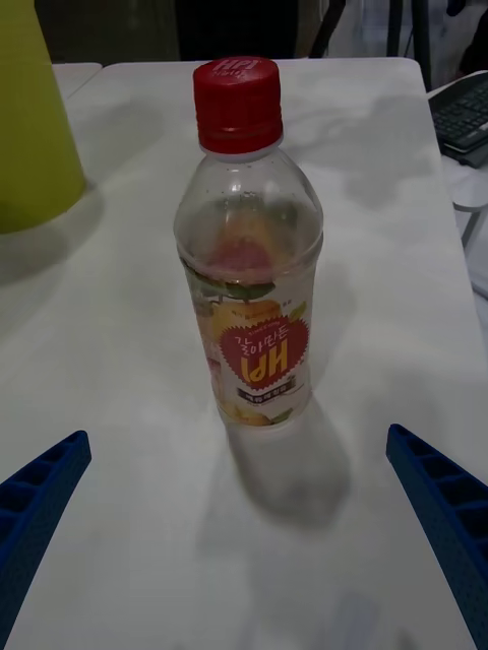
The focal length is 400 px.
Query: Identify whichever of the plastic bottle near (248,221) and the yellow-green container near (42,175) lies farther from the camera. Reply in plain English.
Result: Out of the plastic bottle near (248,221) and the yellow-green container near (42,175), the one further from the camera is the yellow-green container.
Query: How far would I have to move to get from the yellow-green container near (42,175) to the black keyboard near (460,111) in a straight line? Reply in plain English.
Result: Going straight from the yellow-green container near (42,175) to the black keyboard near (460,111) covers 0.860 meters.
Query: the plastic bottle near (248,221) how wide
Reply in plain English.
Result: Measured across, the plastic bottle near (248,221) comes to 0.062 meters.
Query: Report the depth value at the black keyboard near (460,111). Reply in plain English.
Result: In camera coordinates, the black keyboard near (460,111) has a depth of 0.851 meters.
